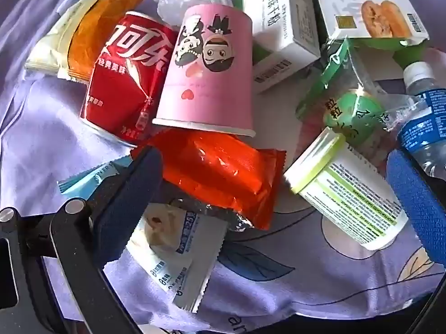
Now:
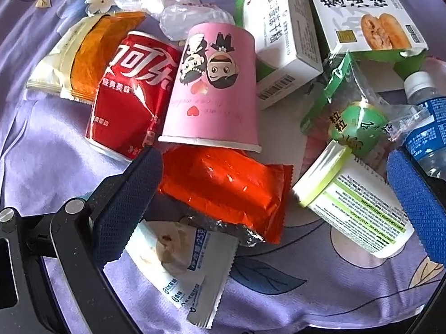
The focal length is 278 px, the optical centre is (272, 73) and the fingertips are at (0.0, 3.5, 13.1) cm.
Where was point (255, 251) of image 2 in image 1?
[244, 237]
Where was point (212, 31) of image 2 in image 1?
[209, 13]
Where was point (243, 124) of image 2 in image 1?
[237, 108]
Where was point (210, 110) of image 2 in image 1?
[205, 93]
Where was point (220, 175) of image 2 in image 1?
[212, 158]
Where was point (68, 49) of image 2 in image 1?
[66, 30]
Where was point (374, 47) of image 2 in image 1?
[373, 34]
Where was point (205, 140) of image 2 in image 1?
[198, 124]
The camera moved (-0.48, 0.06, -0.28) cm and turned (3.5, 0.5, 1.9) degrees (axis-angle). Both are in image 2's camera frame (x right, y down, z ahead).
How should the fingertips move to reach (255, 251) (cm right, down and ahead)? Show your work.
In image 1: (244, 237)
Lens distortion: too large to triangulate
Depth ≈ 17.2 cm
Right of the camera ≈ -1.3 cm
Down from the camera ≈ 13.0 cm
From the fingertips = (right, down, depth) - fingertips = (-1.3, 13.0, 17.2) - (0.0, 3.5, 13.1) = (-1.3, 9.5, 4.1) cm
Between the fingers? no
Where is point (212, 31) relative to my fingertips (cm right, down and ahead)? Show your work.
In image 1: (209, 13)
Lens distortion: small
With the camera's turn undone = (209, 13) rotated by (-3.5, -0.5, -1.9) degrees = (205, 33)
Disparity in x = 205 - 212 = -7 px, too small to triangulate
Depth ≈ 19.1 cm
Right of the camera ≈ -4.3 cm
Down from the camera ≈ -3.0 cm
From the fingertips = (right, down, depth) - fingertips = (-4.3, -3.0, 19.1) - (0.0, 3.5, 13.1) = (-4.3, -6.5, 6.0) cm
Between the fingers? no
